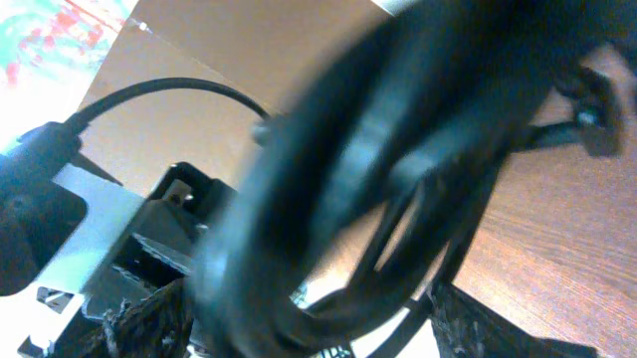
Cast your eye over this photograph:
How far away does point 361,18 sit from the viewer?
2.955 ft

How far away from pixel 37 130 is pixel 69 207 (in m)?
0.032

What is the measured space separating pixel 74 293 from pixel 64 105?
2.551 metres

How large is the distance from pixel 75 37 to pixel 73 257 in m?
2.569

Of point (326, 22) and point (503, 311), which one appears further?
point (326, 22)

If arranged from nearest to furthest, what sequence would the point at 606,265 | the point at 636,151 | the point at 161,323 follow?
the point at 161,323 → the point at 606,265 → the point at 636,151

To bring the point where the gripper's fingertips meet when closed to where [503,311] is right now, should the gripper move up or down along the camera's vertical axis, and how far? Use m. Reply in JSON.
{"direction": "down", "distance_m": 0.125}

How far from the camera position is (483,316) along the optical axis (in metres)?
0.070

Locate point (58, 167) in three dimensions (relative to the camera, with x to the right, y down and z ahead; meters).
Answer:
(-0.101, -0.004, 0.126)

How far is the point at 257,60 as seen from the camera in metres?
0.874

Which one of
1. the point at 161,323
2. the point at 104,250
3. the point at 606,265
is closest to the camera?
the point at 161,323

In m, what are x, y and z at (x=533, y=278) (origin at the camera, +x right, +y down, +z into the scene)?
(0.254, 0.116, 0.373)

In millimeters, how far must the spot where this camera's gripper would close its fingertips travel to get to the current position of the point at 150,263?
80

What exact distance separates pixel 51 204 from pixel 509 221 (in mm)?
491

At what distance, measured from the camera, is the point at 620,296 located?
0.296 metres

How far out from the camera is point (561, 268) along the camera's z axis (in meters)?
0.351

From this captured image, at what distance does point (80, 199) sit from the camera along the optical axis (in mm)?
129

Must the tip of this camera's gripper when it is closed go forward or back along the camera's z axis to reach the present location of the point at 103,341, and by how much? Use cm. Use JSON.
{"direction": "back", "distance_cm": 3.6}

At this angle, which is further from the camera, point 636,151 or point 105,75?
point 105,75

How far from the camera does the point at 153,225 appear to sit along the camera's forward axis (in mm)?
134

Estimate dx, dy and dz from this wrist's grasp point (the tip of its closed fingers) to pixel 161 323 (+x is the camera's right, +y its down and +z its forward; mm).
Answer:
(-36, -1, -20)

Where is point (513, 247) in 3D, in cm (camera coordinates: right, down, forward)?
(25.7, 8.9, 41.8)

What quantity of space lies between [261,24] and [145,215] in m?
0.843

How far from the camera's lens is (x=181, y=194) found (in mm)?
165

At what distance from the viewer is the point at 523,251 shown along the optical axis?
403 mm

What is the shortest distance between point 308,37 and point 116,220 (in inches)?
33.29

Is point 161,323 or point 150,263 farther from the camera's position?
point 150,263
